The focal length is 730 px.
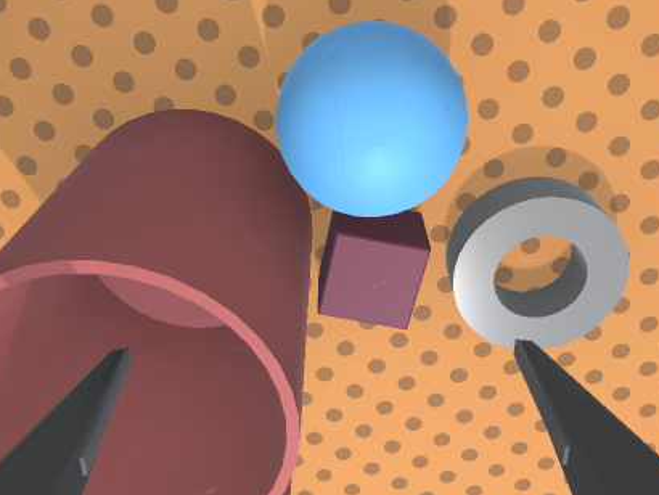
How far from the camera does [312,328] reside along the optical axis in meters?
0.285

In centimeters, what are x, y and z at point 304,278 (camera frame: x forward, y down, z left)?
(21.3, 0.9, 0.7)

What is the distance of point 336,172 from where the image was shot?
0.200 meters

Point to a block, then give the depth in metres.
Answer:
(373,267), 0.238 metres

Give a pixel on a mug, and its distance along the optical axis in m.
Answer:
[188, 370], 0.255 m

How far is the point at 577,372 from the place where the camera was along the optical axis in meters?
0.293

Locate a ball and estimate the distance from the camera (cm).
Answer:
(372, 118), 19.2 cm

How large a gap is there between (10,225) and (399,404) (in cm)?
16.6

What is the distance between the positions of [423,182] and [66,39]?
0.126m

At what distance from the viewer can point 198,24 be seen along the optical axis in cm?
23.6

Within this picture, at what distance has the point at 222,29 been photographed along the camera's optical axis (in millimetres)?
236

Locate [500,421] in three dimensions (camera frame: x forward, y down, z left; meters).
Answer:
(0.304, 0.073, -0.072)

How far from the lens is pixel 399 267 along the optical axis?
0.781 ft

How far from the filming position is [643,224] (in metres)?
0.265

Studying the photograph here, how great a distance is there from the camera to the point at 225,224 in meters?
0.180
